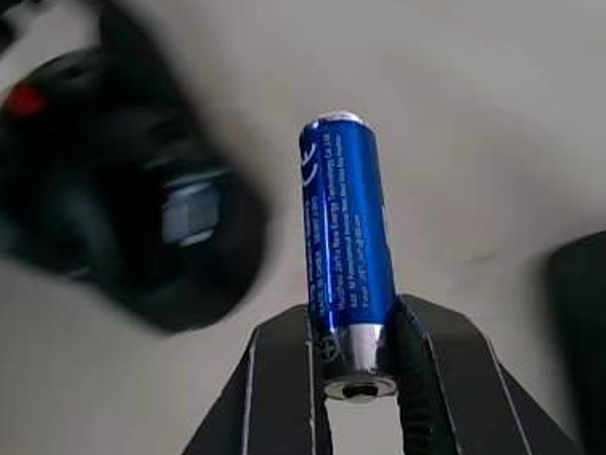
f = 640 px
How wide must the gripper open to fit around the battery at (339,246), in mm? ~14 millimeters
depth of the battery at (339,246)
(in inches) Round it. ~4 inches
